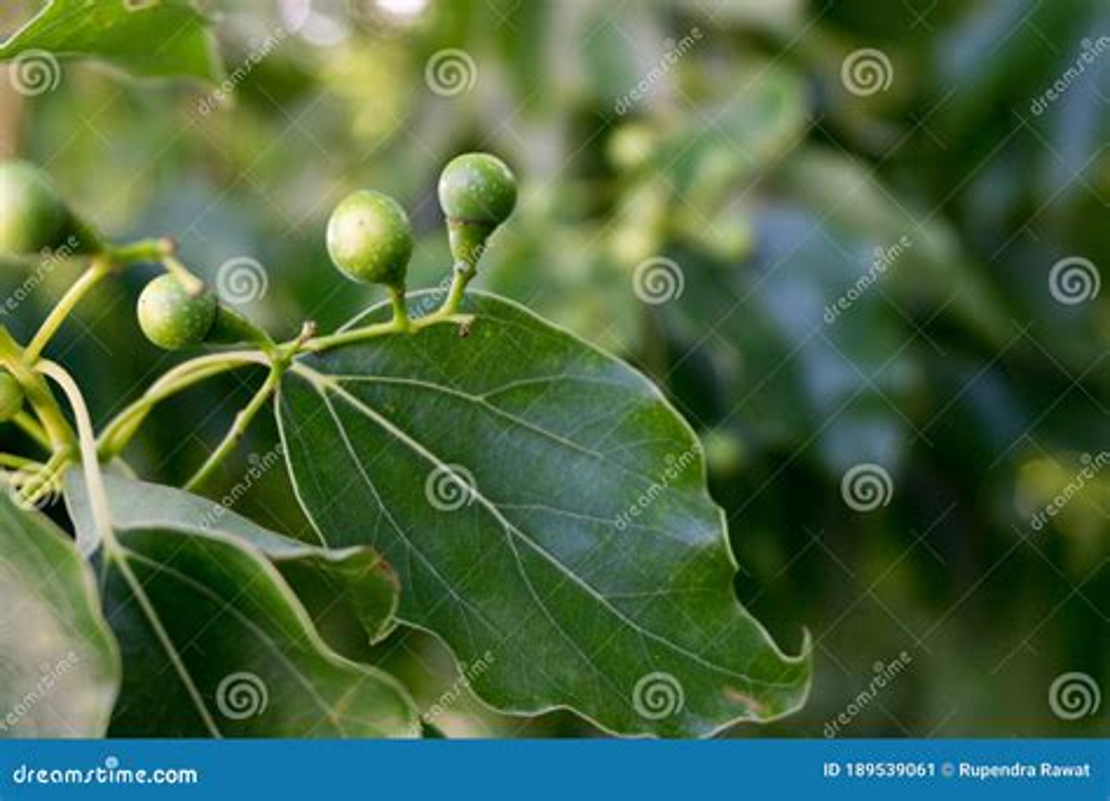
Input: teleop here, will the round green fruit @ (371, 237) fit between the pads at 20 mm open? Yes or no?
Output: yes
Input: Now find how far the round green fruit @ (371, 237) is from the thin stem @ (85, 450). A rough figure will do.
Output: 36 mm
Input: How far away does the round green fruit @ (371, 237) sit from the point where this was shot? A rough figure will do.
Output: 277 mm
